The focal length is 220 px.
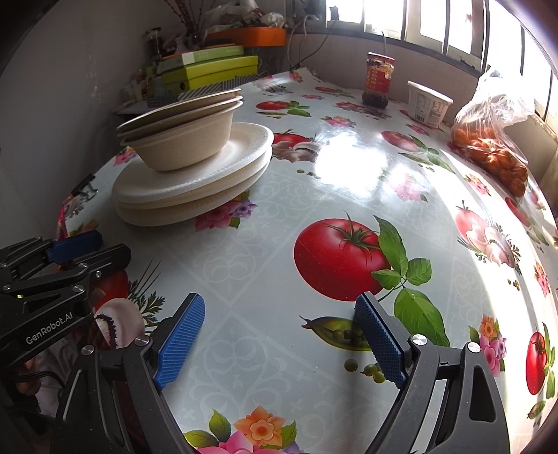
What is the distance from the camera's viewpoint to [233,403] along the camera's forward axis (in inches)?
3.27

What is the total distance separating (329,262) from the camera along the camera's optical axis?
13.8 cm

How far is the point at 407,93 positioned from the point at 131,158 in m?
0.749

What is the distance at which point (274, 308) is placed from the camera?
4.67 inches

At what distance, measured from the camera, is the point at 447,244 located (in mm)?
144

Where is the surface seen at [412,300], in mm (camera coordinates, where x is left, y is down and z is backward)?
(-87, 41, -117)

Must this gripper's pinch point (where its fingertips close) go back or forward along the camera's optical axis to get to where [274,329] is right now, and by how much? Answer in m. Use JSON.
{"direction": "back", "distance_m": 0.018}

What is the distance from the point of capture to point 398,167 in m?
0.217

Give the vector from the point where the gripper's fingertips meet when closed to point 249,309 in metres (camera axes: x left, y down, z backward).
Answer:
(0.018, 0.005, 0.011)

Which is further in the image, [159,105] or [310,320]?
[159,105]

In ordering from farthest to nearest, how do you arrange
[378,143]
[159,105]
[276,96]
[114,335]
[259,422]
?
[159,105] > [276,96] > [378,143] > [114,335] > [259,422]

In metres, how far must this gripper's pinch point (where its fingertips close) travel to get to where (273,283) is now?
0.009

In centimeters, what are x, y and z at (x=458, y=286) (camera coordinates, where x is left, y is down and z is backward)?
(-13.9, 3.8, -11.9)

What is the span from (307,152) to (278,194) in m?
0.084

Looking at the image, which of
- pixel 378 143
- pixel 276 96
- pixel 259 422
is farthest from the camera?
pixel 276 96

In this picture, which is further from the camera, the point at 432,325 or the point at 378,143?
the point at 378,143

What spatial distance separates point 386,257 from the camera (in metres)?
0.139

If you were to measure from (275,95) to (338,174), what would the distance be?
1.177ft

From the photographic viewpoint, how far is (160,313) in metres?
0.115

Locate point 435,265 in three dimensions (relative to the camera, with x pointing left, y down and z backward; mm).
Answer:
(-120, 22, -132)

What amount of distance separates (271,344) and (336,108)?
16.63 inches

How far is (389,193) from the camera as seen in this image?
185 mm

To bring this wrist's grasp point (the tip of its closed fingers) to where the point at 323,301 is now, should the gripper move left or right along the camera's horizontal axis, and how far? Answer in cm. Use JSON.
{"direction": "right", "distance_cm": 2.5}

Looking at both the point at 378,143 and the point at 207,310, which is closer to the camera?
the point at 207,310

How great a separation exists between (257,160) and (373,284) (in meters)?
0.127

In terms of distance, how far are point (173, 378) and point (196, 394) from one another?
0.031m

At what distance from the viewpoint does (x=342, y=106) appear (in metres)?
0.373
